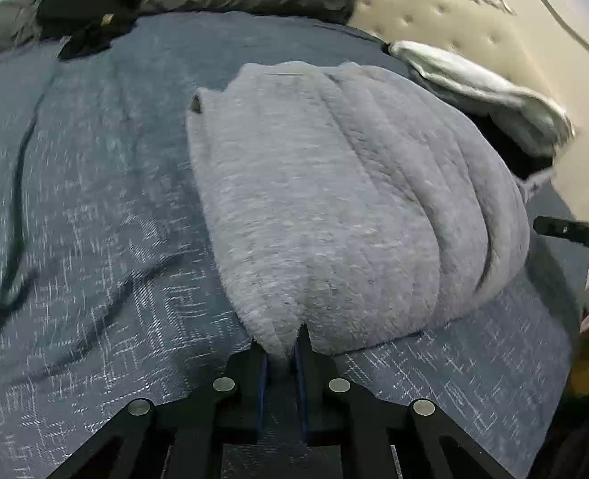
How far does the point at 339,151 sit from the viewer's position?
0.458ft

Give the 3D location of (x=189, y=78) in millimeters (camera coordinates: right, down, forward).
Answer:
(-131, -208, 288)

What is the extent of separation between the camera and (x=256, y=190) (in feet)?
0.408

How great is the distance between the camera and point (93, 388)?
9.1cm

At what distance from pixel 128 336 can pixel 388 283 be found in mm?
130

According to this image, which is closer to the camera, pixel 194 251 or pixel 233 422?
pixel 233 422

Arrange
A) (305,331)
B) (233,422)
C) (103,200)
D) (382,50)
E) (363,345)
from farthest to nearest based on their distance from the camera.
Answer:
(382,50) → (103,200) → (363,345) → (305,331) → (233,422)

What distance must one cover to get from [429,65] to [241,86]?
41.8 centimetres

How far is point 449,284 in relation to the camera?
13.0 cm

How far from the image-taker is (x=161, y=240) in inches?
6.02

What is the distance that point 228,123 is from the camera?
0.143 m

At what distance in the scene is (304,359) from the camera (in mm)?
88

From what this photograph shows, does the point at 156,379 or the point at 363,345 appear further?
the point at 363,345

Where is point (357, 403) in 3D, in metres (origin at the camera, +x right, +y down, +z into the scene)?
(0.018, 0.045, 0.065)

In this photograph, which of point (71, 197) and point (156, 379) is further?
point (71, 197)

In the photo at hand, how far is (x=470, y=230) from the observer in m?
0.133

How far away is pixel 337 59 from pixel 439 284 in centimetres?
57.5

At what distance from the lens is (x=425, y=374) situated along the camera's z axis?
141 mm

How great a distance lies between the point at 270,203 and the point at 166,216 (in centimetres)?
8.4

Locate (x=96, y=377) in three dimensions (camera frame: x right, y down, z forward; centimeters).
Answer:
(-9.6, 6.6, 9.5)

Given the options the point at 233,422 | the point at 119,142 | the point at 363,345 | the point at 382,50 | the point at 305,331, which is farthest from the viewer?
the point at 382,50

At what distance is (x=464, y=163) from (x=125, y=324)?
0.724ft

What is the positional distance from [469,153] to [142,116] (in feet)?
0.912
